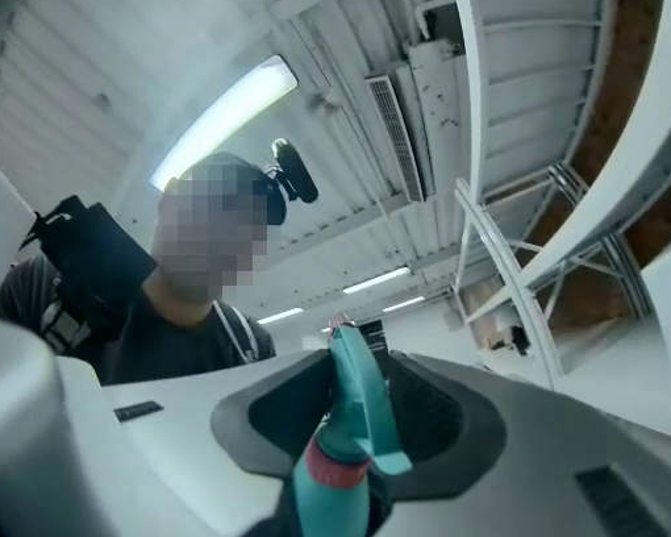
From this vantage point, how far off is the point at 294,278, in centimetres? That's 358.3 cm.
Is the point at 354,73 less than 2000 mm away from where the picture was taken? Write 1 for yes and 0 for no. 1
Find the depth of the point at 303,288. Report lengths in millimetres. It's 4062 mm away.
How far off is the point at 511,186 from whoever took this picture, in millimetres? That's 703 mm.
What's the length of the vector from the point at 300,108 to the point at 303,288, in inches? Approximately 129.9 in.
